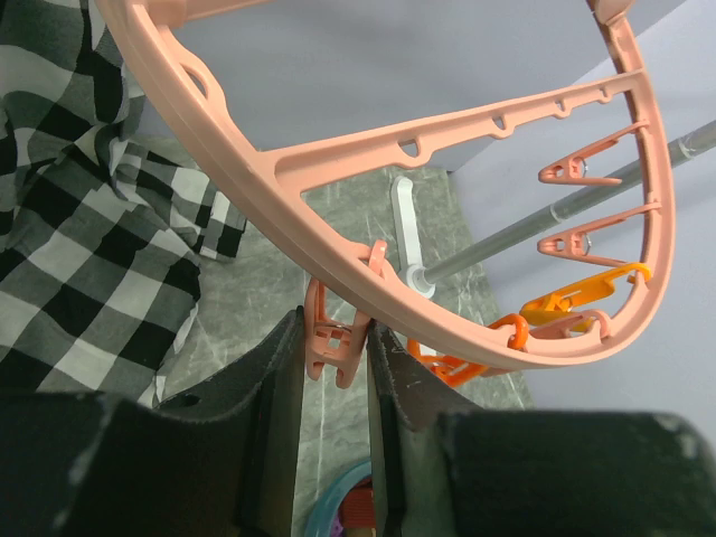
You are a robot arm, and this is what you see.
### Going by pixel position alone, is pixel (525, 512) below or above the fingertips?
below

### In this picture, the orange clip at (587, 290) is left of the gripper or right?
right

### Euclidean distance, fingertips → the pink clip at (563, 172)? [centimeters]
21.6

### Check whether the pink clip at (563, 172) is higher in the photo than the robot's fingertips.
yes

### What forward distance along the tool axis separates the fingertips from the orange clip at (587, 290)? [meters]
0.043

